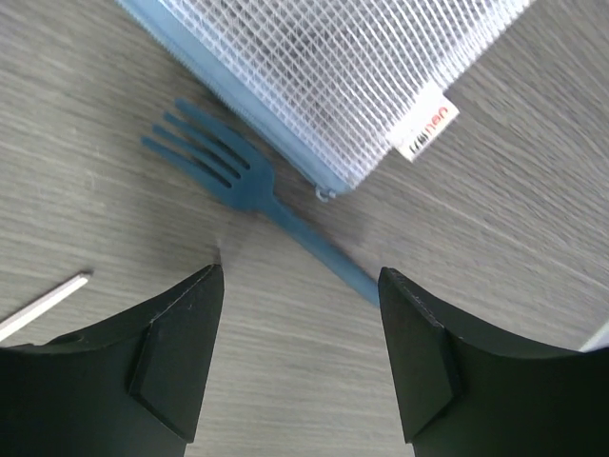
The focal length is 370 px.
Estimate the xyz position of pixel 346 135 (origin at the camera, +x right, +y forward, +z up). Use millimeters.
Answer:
(15, 134, 33)

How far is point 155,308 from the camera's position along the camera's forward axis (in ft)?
0.314

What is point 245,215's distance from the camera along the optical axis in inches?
5.70

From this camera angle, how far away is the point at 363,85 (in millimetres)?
129

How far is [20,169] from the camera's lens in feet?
0.377

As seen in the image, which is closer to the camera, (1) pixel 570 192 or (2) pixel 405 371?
(2) pixel 405 371

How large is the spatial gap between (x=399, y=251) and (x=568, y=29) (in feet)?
0.364

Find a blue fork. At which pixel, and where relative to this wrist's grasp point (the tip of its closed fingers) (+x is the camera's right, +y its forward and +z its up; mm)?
(249, 186), offset (-18, -12, 33)

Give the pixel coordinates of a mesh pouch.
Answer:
(324, 67)

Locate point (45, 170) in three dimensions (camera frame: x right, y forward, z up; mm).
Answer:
(-83, 117, 18)

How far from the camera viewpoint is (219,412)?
0.199 m

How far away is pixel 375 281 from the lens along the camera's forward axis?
181mm

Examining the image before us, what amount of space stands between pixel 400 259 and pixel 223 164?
0.317ft

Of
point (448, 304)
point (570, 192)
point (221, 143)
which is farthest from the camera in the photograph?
point (570, 192)

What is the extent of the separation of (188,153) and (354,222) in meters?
0.073

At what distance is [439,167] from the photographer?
0.159 metres

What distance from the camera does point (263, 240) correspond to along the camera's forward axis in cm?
15.2

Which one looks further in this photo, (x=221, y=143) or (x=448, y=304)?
(x=221, y=143)

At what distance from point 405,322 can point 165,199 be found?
9.1 centimetres
